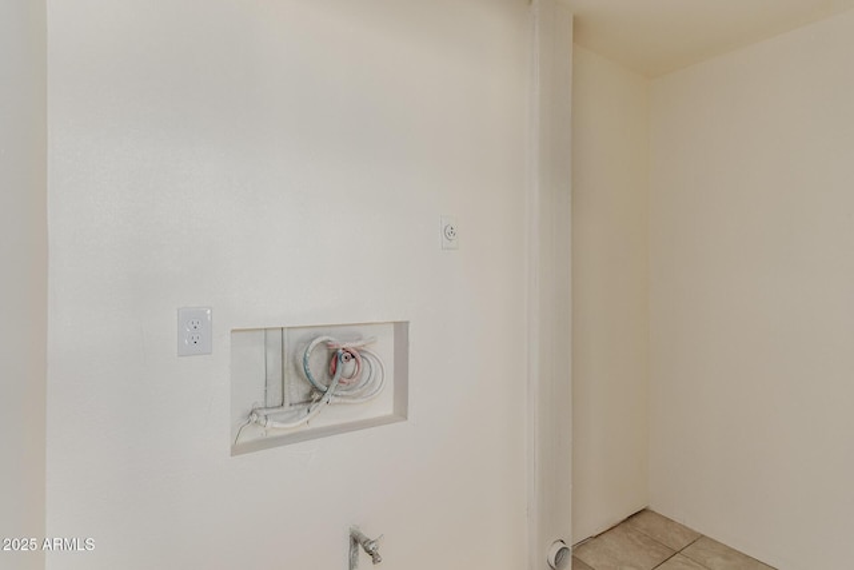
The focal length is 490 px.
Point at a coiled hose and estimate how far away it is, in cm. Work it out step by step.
Pixel: (340, 385)
Endpoints: (259, 425), (378, 355)
Span in the image = √((378 - 259)² + (425 - 355)²) = 138 px
Actual span ≈ 39.0 cm
Depth = focal length × actual span / span in the image = 490 × 39.0 / 138 = 138.5 cm
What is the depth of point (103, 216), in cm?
107.9
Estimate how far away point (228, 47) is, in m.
1.192
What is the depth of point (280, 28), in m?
1.246
